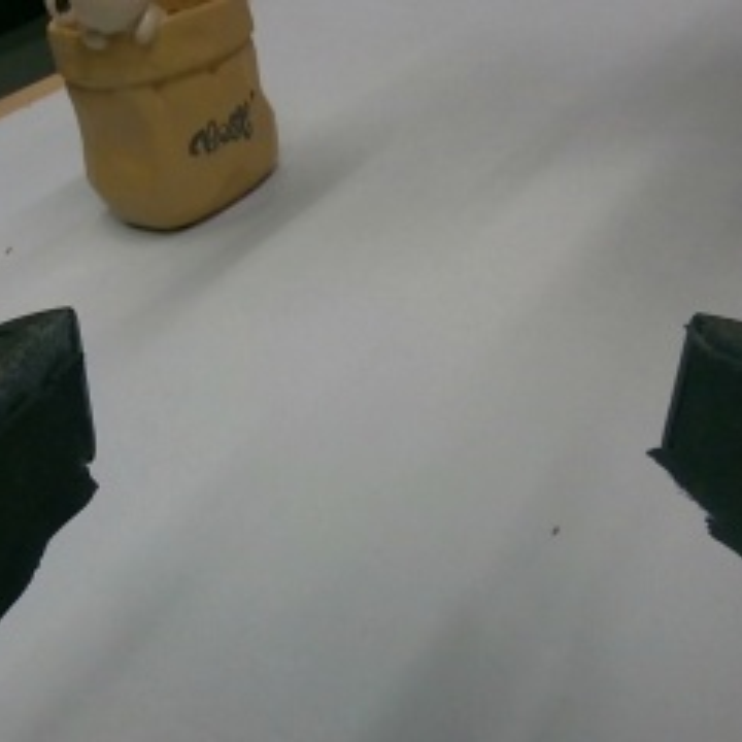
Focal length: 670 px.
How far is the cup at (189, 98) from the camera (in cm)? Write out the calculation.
Real size ~ 7.2 cm
Opposite edges: (79, 122), (257, 84)
Apparent size = sqrt((257 - 79)**2 + (122 - 84)**2) = 182 px
Distance from the camera = focal length * real size / apparent size = 670 * 7.2 / 182 = 26.5 cm
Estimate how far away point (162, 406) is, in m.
0.207
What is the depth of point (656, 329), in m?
0.201
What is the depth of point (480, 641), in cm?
14.2
